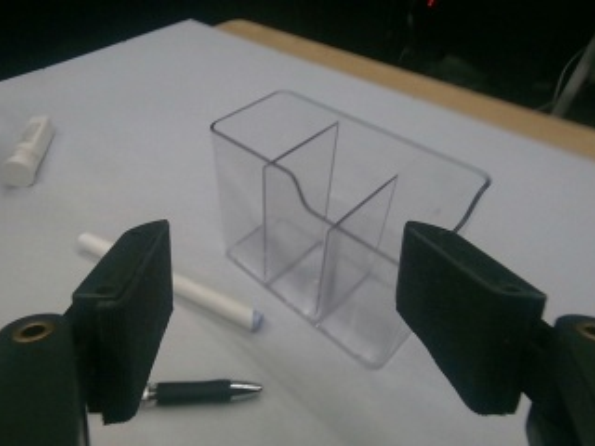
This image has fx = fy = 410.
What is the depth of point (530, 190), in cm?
32.6
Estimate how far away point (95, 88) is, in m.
0.490
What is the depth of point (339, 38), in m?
1.444
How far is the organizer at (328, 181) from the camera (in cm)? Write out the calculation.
Real size ≈ 11.5 cm
Edge pixels: (275, 294), (367, 123)
Size in the image = √((367 − 275)² + (294 − 123)²) = 194 px
Distance from the camera = focal length × real size / size in the image = 410 × 11.5 / 194 = 24.3 cm
